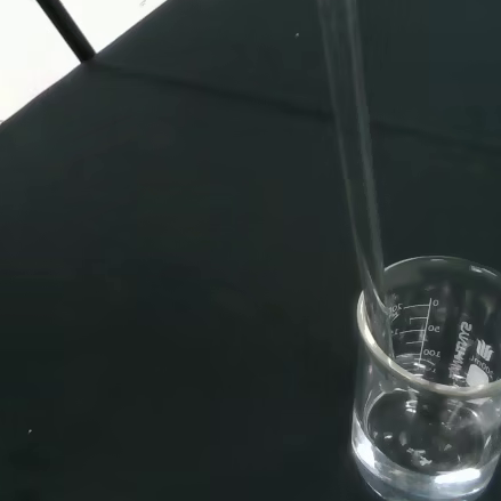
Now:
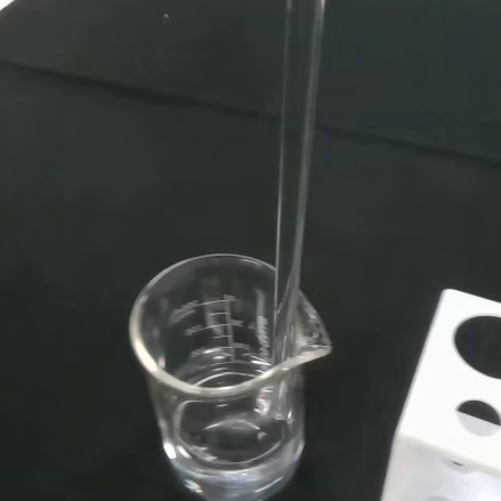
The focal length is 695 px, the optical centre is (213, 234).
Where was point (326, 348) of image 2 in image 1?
out of view
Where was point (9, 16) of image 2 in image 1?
[142, 32]
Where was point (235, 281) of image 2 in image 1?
[446, 286]
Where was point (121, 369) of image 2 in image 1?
[293, 371]
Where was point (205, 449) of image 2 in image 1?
[419, 451]
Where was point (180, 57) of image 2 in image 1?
[316, 74]
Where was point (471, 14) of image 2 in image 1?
out of view
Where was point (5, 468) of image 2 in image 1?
[189, 460]
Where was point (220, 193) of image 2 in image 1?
[373, 205]
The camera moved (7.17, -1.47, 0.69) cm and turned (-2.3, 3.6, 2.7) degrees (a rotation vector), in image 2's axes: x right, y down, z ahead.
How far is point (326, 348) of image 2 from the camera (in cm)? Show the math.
In image 1: out of view, so can't triangulate
Estimated depth ≈ 26.5 cm
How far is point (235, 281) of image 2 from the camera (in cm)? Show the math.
In image 1: (446, 286)
Lens distortion: small
Without the rotation = (446, 286) rotated by (2.3, -3.6, -2.7) degrees = (399, 248)
Shift in x = 399 − 235 = 164 px
Pixels from centre = 399 − 213 = 186 px
Depth = (focal length × move right − pixels from centre × move ahead) ÷ shift = (695 × 7.17 − 186 × 0.69) ÷ 164 = (4983.15 − 128.34) ÷ 164 = 4854.81 ÷ 164 = 29.6 cm
